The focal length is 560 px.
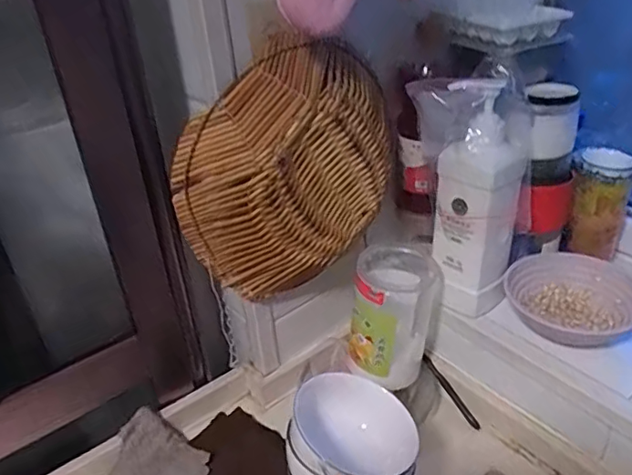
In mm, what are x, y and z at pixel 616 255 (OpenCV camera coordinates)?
(426, 25, 802)

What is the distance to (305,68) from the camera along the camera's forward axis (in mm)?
597

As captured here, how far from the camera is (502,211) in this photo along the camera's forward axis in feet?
2.161

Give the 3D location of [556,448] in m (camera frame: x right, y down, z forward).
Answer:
(0.284, 0.248, 0.667)

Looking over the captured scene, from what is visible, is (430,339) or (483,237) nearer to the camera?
(483,237)

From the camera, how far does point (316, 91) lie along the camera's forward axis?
592 mm

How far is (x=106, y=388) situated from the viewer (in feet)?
2.242

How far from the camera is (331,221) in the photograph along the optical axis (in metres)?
0.671

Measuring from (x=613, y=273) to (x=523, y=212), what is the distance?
0.438ft

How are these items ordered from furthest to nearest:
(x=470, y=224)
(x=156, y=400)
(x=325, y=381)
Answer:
(x=156, y=400) → (x=470, y=224) → (x=325, y=381)

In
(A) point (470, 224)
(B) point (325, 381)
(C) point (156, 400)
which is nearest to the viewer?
(B) point (325, 381)

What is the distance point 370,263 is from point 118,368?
0.346m

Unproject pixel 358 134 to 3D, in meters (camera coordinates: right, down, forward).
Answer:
(0.048, -0.116, 0.636)

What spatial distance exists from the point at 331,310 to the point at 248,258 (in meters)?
0.187

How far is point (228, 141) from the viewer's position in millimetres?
580

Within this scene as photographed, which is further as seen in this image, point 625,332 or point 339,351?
point 339,351

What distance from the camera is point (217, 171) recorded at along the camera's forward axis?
1.902 ft

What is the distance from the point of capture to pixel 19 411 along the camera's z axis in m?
0.627

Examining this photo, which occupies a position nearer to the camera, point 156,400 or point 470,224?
point 470,224

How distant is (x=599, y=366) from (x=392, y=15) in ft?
1.545

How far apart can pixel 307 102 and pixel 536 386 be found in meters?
0.430

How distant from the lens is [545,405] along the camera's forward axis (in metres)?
0.672

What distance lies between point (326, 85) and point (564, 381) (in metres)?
0.432
